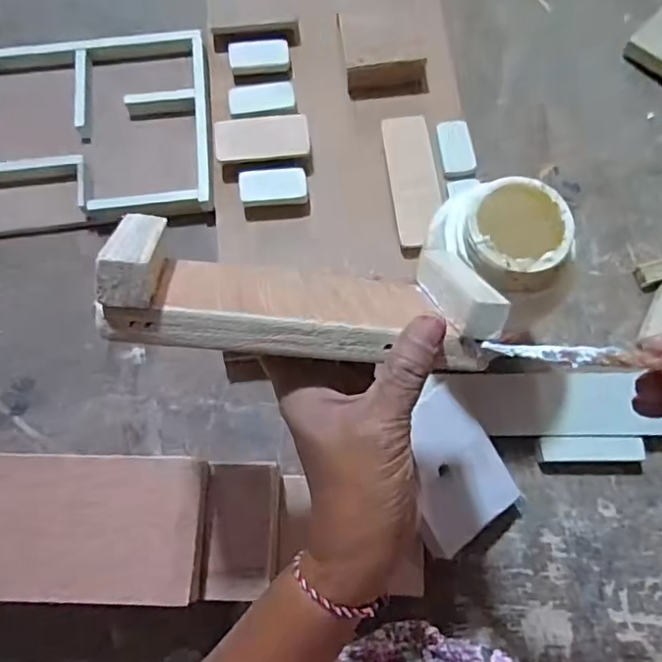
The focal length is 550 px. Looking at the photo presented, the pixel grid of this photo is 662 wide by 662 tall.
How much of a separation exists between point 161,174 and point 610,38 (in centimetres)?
48.7

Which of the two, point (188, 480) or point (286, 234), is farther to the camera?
point (286, 234)

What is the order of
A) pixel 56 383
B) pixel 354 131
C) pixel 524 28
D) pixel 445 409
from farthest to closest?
pixel 524 28, pixel 354 131, pixel 56 383, pixel 445 409

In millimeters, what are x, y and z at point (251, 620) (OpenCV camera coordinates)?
(-36, 133, 252)

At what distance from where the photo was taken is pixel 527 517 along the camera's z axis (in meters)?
0.436

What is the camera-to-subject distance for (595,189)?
524mm

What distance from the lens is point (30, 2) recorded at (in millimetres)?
604

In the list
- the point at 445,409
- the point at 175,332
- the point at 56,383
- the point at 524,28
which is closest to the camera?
the point at 175,332

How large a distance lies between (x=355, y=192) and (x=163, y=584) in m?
0.356

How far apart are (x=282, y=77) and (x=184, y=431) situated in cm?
35.3

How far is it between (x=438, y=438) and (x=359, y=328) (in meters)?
0.205

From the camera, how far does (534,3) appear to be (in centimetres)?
59.4

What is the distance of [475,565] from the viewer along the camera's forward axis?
0.424m

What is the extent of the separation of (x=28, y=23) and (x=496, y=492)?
2.188 ft

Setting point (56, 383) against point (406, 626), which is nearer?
point (406, 626)

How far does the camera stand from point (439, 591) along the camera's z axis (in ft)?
1.383

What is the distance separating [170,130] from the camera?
546mm

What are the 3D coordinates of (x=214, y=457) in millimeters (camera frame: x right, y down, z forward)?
(-95, 103, 448)

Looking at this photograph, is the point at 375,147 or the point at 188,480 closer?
the point at 188,480

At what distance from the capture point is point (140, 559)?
32.4 cm

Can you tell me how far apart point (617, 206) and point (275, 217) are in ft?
1.064

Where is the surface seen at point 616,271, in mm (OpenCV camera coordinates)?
(259, -54, 499)

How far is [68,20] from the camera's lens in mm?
602
